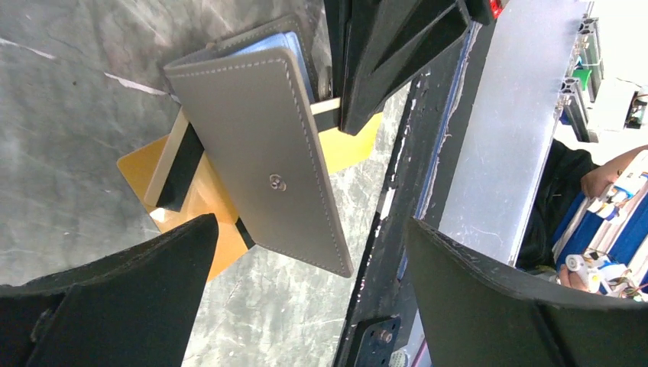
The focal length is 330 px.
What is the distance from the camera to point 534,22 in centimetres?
46.2

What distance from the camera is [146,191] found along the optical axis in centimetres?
15.7

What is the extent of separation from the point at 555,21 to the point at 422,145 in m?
0.414

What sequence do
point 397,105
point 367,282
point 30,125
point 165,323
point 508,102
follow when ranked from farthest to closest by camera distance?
point 508,102 → point 367,282 → point 397,105 → point 30,125 → point 165,323

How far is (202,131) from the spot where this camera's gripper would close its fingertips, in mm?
70

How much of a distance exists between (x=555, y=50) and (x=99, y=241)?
706 mm

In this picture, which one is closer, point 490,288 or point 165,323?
point 490,288

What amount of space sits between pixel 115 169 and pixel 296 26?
0.413 feet

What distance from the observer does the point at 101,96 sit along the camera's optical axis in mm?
136

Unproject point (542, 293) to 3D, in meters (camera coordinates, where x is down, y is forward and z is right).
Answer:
(0.022, 0.067, 0.045)

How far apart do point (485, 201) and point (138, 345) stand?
19.26 inches

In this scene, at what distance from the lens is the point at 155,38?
14.5cm

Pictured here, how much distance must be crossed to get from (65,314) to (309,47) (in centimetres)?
18.5

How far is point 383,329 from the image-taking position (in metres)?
0.339

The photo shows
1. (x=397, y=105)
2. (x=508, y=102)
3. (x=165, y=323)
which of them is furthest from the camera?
(x=508, y=102)

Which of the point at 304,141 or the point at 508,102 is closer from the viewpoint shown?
the point at 304,141

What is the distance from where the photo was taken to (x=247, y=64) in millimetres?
113

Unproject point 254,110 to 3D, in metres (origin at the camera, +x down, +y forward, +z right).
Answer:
(-0.028, 0.125, -0.026)

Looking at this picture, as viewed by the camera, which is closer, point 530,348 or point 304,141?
point 530,348

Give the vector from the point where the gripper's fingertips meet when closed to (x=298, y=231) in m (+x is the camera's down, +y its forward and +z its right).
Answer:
(0.004, 0.007, -0.006)

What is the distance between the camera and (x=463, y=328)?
0.088 metres

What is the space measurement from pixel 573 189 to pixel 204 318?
1056 mm

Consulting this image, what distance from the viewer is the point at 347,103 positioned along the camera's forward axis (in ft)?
0.548

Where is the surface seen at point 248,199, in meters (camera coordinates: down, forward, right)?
(0.007, 0.172, -0.039)

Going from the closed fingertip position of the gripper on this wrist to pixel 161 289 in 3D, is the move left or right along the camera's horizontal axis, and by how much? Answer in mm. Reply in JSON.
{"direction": "left", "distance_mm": 43}

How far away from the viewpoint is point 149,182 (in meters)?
0.157

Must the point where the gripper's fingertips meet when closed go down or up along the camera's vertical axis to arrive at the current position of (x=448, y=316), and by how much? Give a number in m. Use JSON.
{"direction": "down", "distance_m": 0.022}
